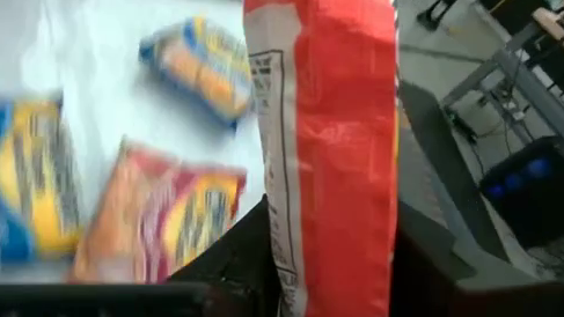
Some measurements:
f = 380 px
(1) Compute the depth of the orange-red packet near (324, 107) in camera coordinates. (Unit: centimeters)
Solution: 5.8
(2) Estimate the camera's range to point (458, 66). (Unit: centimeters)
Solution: 328.3
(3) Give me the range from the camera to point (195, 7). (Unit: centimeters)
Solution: 48.1
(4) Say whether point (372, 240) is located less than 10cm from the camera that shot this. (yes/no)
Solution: Yes.
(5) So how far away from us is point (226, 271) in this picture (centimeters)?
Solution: 6.3
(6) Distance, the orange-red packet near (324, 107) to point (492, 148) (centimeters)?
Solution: 292.7
